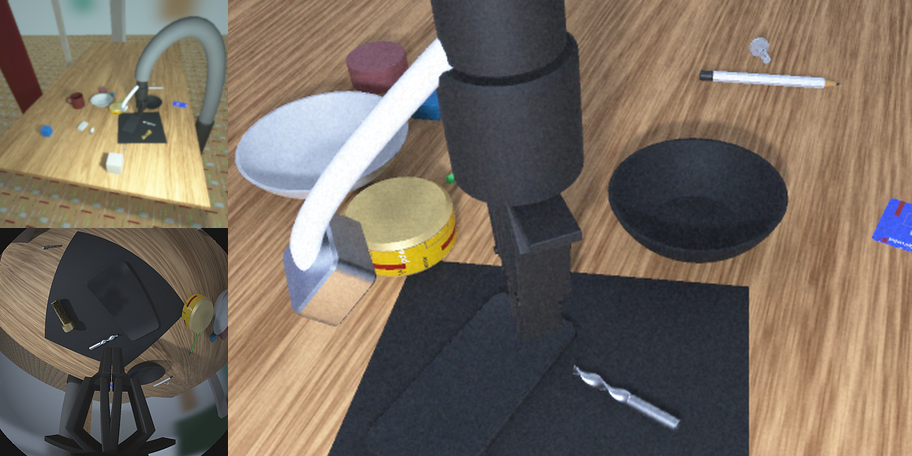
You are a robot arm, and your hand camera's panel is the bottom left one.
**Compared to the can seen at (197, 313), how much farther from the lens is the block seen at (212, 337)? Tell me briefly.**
Roughly 2.4 in farther from the camera.

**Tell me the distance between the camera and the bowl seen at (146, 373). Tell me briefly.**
The depth is 11.6 in.

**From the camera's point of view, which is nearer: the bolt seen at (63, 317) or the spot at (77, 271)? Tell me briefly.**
Going with the spot at (77, 271).

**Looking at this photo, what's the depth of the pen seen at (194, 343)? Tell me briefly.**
Depth: 7.9 in.

